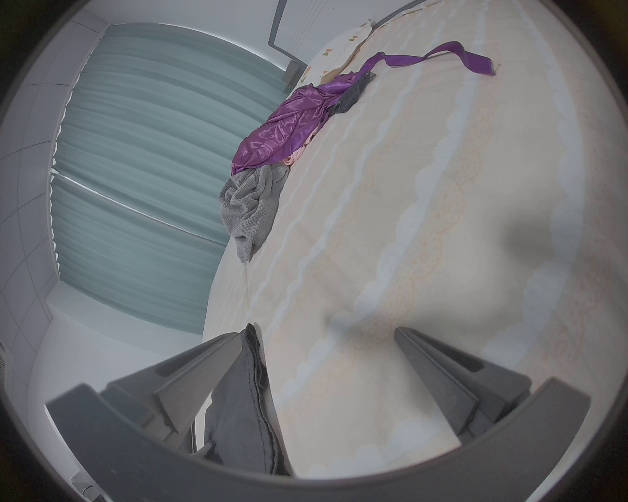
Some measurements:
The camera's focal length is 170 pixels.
closer to viewer the spot at pixel (382, 328) vs the spot at pixel (469, 221): the spot at pixel (469, 221)
nearer of the spot at pixel (266, 381) and the spot at pixel (237, 225): the spot at pixel (266, 381)
larger camera distance the spot at pixel (212, 364) or the spot at pixel (193, 236): the spot at pixel (193, 236)
the spot at pixel (197, 172) observed depth: 47.1 inches
dist the spot at pixel (382, 328) to the spot at pixel (197, 172): 66.4 inches
